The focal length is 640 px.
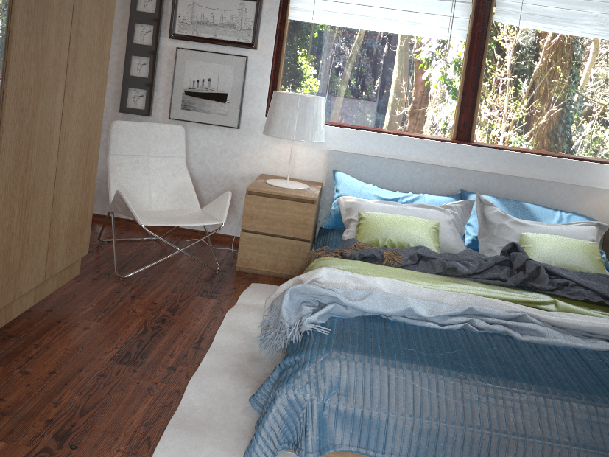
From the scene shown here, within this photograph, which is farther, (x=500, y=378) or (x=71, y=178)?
(x=71, y=178)

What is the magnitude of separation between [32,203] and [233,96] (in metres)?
2.08

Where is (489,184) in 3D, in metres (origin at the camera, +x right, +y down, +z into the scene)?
(1.22, -0.29, 4.30)

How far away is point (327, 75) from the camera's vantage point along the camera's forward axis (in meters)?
4.41

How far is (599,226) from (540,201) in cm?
41

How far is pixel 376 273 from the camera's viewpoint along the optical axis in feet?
9.69

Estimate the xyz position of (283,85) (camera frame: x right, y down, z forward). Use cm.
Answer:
(-14, -100, 445)

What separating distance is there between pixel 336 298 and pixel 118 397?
2.87 feet

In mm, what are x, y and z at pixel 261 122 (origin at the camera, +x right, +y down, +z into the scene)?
(-300, -726, 4379)

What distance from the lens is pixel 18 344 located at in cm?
267

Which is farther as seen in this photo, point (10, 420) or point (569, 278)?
point (569, 278)

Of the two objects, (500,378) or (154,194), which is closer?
(500,378)

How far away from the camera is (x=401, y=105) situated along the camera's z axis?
4.41 metres

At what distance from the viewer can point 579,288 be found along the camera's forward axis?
10.00 ft

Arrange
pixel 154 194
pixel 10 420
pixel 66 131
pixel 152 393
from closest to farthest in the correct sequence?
pixel 10 420 < pixel 152 393 < pixel 66 131 < pixel 154 194

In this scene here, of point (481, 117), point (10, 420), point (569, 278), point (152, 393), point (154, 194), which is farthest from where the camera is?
point (481, 117)

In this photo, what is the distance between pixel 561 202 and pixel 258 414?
2.78m

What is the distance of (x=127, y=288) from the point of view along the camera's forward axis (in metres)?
3.44

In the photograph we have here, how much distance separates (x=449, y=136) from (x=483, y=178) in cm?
37

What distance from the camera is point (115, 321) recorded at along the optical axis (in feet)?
9.93

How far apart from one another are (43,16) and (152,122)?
1769 mm

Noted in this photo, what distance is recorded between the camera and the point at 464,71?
14.1ft

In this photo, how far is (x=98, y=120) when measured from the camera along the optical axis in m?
2.96
